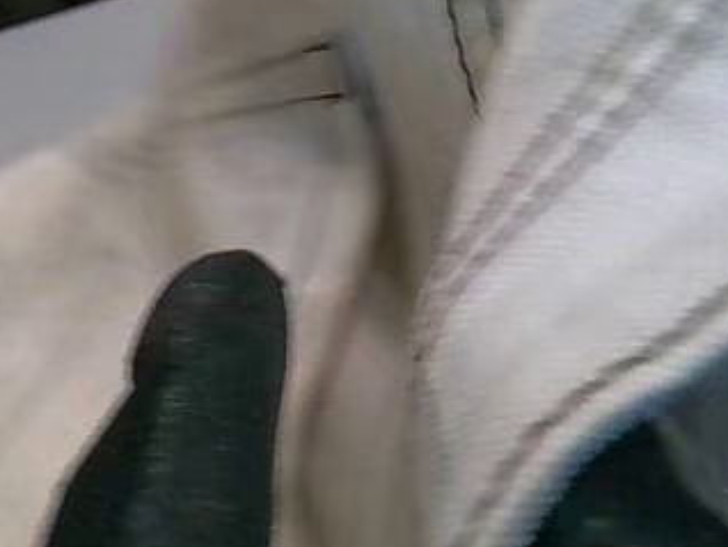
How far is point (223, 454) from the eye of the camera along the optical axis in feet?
0.218

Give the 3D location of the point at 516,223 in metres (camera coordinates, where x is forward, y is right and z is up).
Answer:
(0.076, 0.012, 0.004)

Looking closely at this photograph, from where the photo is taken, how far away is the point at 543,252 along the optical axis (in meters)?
0.072

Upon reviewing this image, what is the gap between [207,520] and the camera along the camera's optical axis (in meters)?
0.062

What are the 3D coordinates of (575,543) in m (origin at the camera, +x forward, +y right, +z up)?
(0.058, 0.013, -0.016)

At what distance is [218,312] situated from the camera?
8.2cm

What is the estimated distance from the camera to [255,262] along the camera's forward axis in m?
0.091

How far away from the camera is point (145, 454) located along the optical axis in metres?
0.066

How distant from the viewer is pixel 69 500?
6.7cm

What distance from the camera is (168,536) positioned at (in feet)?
0.200

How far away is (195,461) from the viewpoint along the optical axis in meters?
0.065

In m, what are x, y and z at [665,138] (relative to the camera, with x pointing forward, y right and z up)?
(0.072, 0.023, 0.010)
